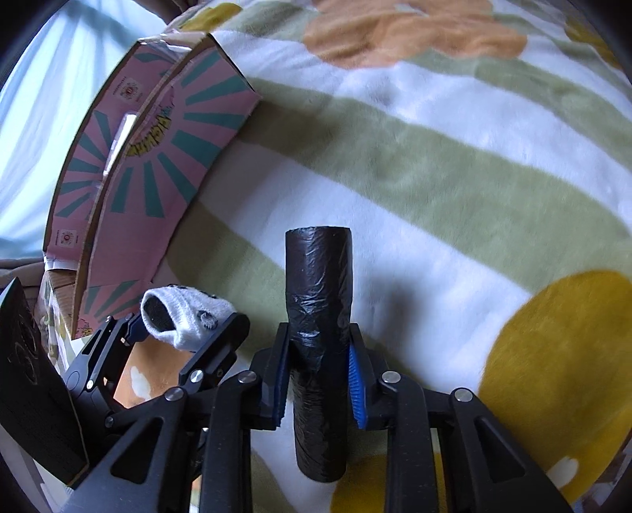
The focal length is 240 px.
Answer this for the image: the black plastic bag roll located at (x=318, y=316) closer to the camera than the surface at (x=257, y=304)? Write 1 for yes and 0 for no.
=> 1
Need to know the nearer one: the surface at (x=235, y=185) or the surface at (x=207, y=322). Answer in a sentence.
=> Weighing the surface at (x=235, y=185) against the surface at (x=207, y=322) for camera distance, the nearer is the surface at (x=207, y=322).
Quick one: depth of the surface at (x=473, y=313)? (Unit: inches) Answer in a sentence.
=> In camera coordinates, the surface at (x=473, y=313) has a depth of 4.5 in.
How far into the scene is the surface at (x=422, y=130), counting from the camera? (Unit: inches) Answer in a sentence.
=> From the look of it, the surface at (x=422, y=130) is 5.9 in from the camera.
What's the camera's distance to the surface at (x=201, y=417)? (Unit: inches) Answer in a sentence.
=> Seen from the camera, the surface at (x=201, y=417) lies at a depth of 2.4 in.
